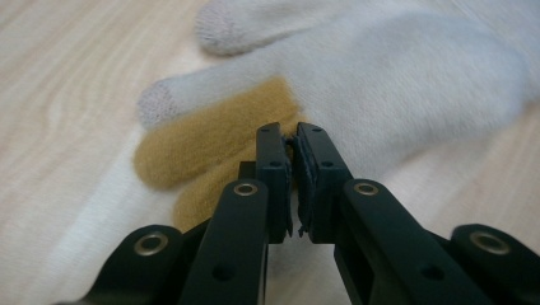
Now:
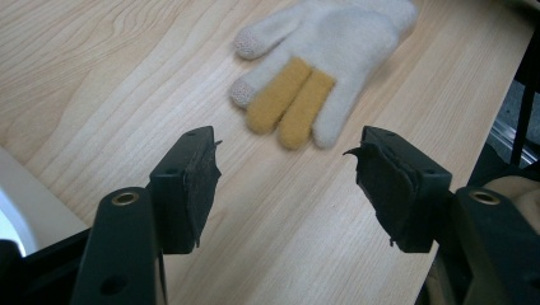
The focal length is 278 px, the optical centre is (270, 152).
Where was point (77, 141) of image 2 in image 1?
out of view
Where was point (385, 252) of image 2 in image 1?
out of view
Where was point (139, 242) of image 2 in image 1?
on the gripper
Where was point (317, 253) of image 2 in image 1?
out of view
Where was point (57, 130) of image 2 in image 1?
out of view
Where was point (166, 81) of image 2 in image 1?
hidden
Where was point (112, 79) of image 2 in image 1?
[44, 234]
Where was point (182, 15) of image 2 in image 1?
[165, 77]
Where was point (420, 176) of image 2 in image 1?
on the gripper
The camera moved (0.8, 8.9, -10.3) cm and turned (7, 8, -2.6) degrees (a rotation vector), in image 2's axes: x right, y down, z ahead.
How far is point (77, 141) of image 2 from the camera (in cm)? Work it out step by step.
In image 1: out of view, so can't triangulate
Depth ≈ 16.9 cm
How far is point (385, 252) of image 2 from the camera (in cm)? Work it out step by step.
In image 1: out of view, so can't triangulate
Depth ≈ 17.7 cm
